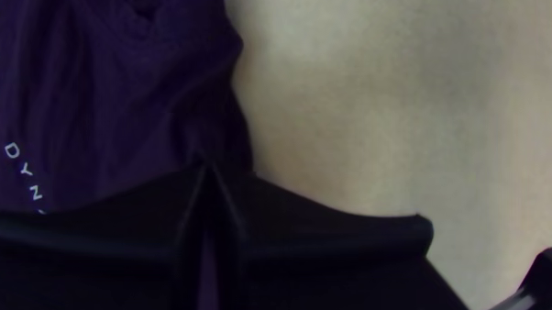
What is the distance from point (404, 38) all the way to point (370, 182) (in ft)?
0.25

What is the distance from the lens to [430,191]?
15.9 centimetres

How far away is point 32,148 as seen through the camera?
0.16m

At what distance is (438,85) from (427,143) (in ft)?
0.10

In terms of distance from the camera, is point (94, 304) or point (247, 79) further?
point (247, 79)

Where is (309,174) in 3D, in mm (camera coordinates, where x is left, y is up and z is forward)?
(-17, -10, 161)

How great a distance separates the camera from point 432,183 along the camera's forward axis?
158mm

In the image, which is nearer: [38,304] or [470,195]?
[38,304]

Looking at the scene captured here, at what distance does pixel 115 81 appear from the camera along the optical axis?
145 mm

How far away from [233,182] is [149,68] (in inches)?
3.57

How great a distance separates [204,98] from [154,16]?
5.0 cm

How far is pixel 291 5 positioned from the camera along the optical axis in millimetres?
146

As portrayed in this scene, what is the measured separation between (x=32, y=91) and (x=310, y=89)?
165 millimetres

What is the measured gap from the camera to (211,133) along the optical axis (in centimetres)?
14.2

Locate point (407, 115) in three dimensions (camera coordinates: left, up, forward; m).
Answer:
(-0.069, 0.017, 0.152)

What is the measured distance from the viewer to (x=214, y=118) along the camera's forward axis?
14.4cm

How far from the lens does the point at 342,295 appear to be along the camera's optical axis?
0.135ft

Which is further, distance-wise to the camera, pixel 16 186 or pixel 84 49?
pixel 16 186

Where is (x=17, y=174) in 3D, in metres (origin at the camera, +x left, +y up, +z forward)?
(0.172, -0.024, 0.163)

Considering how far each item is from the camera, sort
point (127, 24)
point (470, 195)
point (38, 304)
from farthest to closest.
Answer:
point (470, 195)
point (127, 24)
point (38, 304)

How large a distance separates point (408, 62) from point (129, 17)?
0.15 metres

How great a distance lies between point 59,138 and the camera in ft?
0.50

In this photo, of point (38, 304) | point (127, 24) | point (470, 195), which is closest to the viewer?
point (38, 304)
